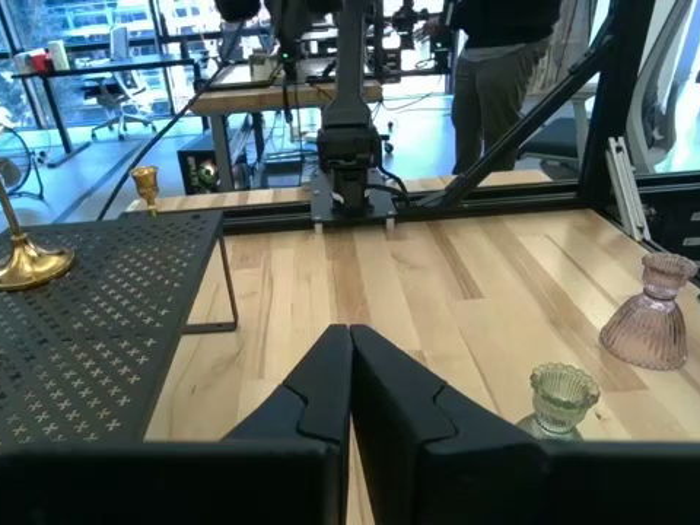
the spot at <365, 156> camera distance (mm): 696
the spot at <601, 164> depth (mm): 757
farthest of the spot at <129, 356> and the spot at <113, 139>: spot at <113, 139>
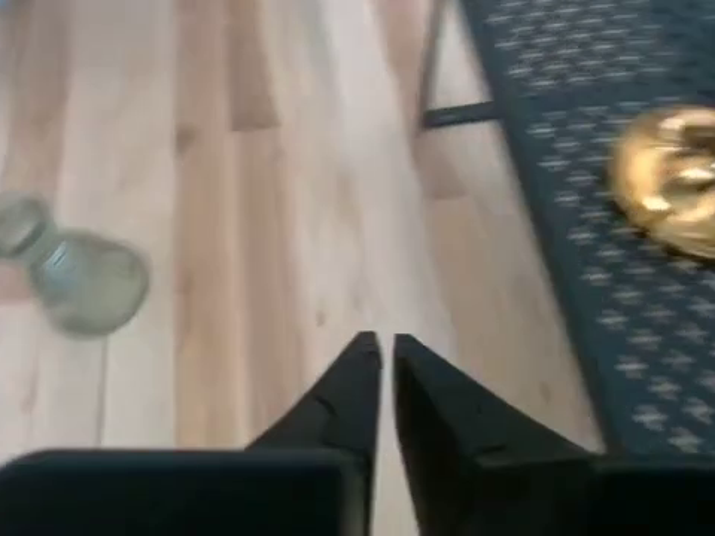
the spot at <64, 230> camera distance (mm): 335
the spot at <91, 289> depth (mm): 297
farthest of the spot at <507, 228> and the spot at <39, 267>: spot at <507, 228>
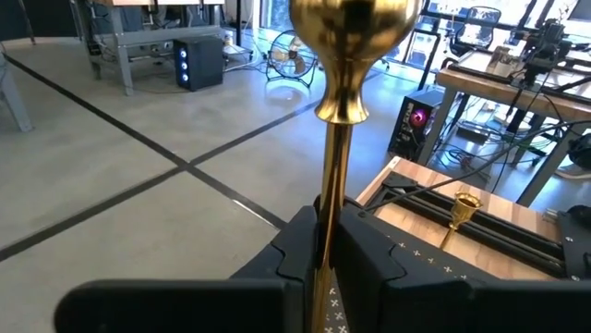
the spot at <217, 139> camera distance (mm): 2418
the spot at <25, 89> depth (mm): 2711
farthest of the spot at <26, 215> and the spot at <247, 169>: spot at <247, 169>
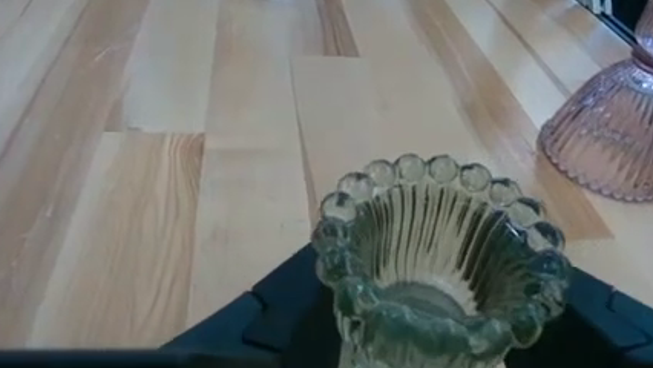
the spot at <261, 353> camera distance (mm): 58
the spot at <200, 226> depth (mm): 205
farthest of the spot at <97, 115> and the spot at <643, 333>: spot at <97, 115>
